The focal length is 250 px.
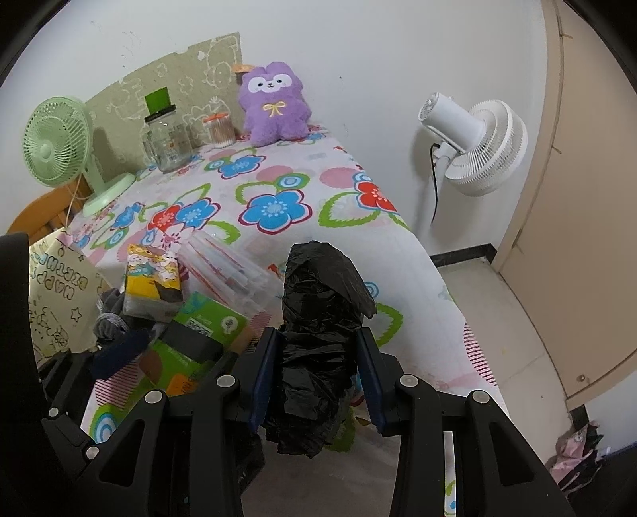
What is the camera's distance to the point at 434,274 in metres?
0.182

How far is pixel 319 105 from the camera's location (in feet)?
1.687

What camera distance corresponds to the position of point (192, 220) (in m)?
0.271

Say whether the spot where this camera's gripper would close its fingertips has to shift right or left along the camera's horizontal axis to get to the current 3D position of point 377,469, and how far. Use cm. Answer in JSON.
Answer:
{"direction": "right", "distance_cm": 3.1}

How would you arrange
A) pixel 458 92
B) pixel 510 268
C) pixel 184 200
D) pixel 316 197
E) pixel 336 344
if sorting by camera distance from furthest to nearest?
pixel 510 268
pixel 458 92
pixel 184 200
pixel 316 197
pixel 336 344

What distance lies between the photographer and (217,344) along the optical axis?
0.132m

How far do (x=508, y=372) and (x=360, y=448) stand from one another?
3.342 ft

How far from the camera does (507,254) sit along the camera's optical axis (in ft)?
3.113

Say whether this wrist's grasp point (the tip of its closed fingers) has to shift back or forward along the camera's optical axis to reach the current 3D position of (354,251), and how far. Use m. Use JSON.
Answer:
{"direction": "forward", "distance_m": 0.078}

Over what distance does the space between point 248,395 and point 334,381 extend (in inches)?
1.67

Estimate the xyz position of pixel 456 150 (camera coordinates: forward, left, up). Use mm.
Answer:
(484, -349, 306)

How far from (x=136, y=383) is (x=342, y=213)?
0.246 meters

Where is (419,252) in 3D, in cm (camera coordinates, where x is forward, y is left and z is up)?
(20.0, -9.0, 1.7)

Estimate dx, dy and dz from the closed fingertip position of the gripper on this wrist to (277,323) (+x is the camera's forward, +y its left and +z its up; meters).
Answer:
(0.037, 0.028, 0.001)

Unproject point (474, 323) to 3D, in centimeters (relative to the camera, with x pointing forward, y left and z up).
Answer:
(89.1, -68.7, -22.1)

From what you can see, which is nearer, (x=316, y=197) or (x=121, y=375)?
(x=121, y=375)

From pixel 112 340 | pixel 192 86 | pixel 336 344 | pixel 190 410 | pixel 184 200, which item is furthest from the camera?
pixel 192 86

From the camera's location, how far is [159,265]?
0.579 ft

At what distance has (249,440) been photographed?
2.92 inches

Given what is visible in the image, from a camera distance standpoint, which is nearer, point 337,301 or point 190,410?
point 190,410

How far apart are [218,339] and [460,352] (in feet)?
0.505

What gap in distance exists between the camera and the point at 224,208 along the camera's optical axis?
278 mm

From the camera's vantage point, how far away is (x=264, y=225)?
245mm

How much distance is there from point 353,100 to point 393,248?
52.5 cm

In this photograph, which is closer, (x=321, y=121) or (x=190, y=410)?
(x=190, y=410)

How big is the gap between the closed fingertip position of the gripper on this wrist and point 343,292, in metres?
0.032

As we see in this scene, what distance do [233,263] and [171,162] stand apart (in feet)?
1.310
